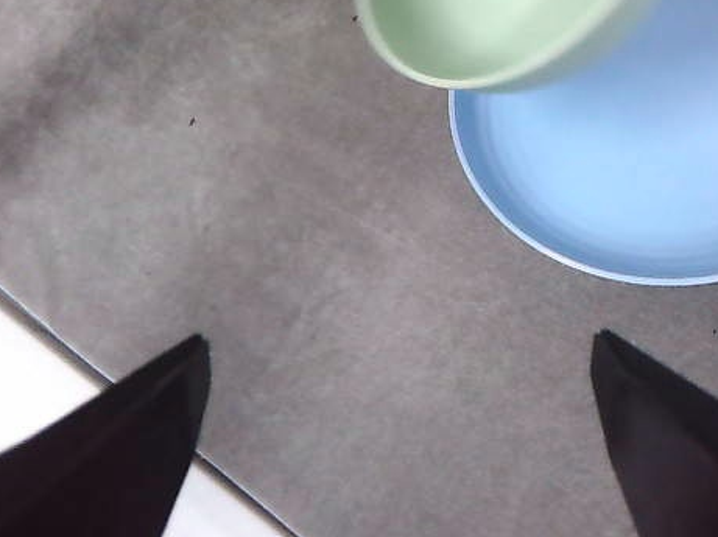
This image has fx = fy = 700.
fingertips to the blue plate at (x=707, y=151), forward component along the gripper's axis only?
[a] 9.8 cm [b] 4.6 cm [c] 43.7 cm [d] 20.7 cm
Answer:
[d] 20.7 cm
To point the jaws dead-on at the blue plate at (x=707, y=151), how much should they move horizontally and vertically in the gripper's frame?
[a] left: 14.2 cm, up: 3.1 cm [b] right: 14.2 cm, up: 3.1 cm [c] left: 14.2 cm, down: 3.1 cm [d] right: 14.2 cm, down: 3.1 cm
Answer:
[d] right: 14.2 cm, down: 3.1 cm
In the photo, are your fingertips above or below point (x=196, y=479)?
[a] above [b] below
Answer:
[a] above
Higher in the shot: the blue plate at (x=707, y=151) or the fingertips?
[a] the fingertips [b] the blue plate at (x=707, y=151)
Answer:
[b] the blue plate at (x=707, y=151)
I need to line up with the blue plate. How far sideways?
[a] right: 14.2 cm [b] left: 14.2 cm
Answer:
[a] right: 14.2 cm
